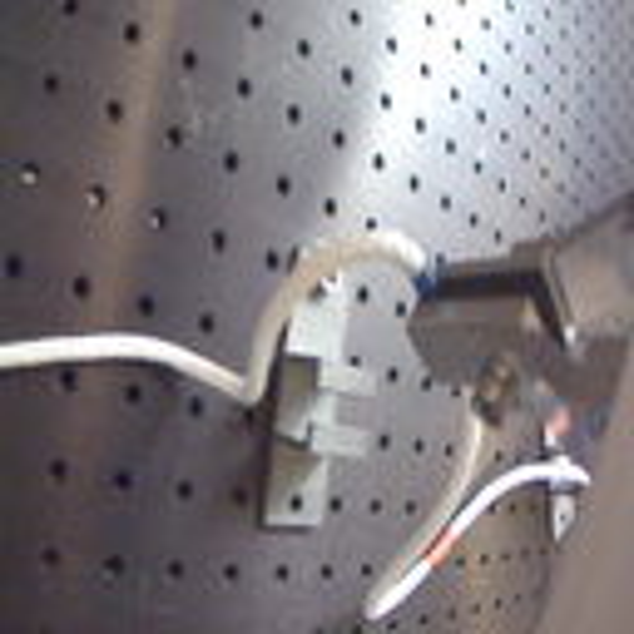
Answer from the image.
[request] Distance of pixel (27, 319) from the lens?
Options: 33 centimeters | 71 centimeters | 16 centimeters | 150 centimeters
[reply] 16 centimeters
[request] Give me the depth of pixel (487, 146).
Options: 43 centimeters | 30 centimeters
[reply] 30 centimeters
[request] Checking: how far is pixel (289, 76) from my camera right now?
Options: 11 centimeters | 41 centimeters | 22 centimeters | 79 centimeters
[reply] 22 centimeters
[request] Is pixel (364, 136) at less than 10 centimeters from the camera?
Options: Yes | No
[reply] No
